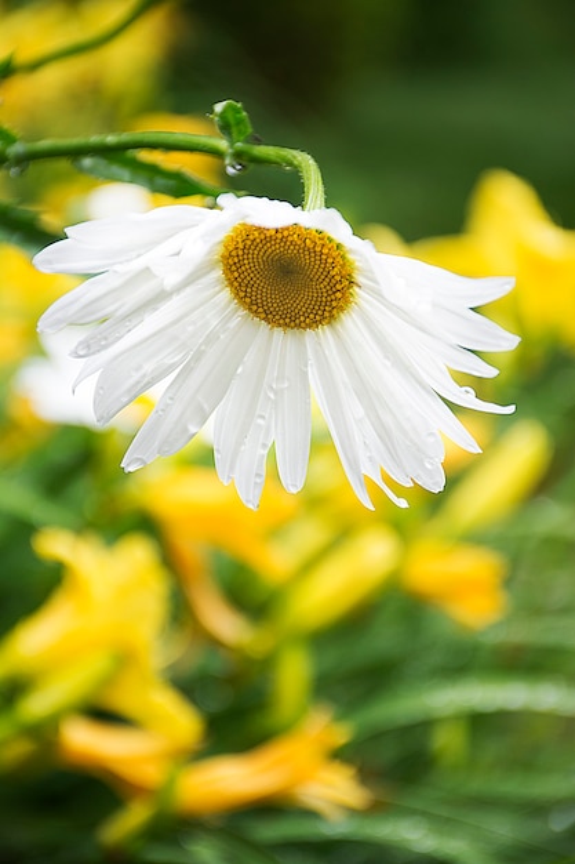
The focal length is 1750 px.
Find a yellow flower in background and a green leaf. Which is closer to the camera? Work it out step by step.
Yellow flower in background: pixel (225, 774), depth: about 46.2 cm
Green leaf: pixel (145, 174), depth: about 31.4 cm
Depths: 31.4 < 46.2
Closer: green leaf
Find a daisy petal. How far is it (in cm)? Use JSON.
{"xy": [193, 392], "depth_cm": 30.3}
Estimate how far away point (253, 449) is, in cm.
30.9
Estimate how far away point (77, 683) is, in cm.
44.0
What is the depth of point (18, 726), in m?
0.433
